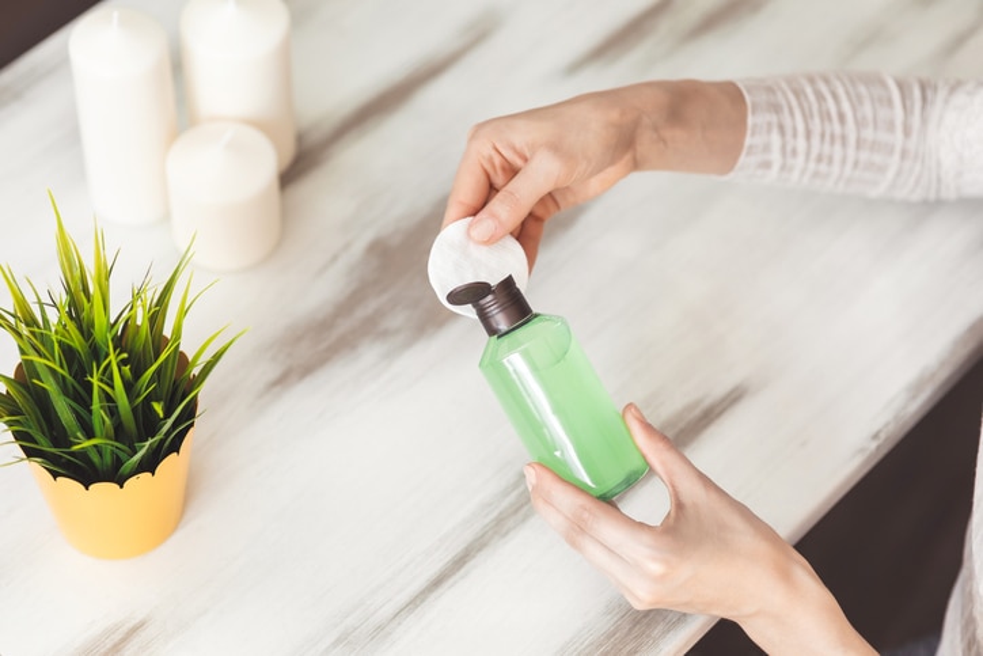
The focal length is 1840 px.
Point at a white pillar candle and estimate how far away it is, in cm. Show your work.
Location: (122, 110)
Endpoints: (114, 7), (133, 222)
Apparent size = sqrt((133 - 114)^2 + (222 - 7)^2) = 216 px
True size ≈ 13.3 cm
Distance = focal length * true size / apparent size = 1840 * 13.3 / 216 = 113.3 cm
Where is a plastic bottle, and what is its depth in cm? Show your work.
Location: (553, 393)
Endpoints: (477, 284), (621, 490)
Apparent size = sqrt((621 - 477)^2 + (490 - 284)^2) = 251 px
True size ≈ 14.7 cm
Distance = focal length * true size / apparent size = 1840 * 14.7 / 251 = 107.8 cm
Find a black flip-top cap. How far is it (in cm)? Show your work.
Location: (493, 304)
Endpoints: (450, 292), (531, 314)
Apparent size = sqrt((531 - 450)^2 + (314 - 292)^2) = 84 px
True size ≈ 4.8 cm
Distance = focal length * true size / apparent size = 1840 * 4.8 / 84 = 105.1 cm
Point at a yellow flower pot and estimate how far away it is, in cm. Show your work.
Location: (120, 507)
Endpoints: (54, 519), (183, 495)
Apparent size = sqrt((183 - 54)^2 + (519 - 495)^2) = 131 px
True size ≈ 7.5 cm
Distance = focal length * true size / apparent size = 1840 * 7.5 / 131 = 105.3 cm
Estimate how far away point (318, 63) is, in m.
1.296
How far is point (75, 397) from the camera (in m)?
1.011
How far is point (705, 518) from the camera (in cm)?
103.3
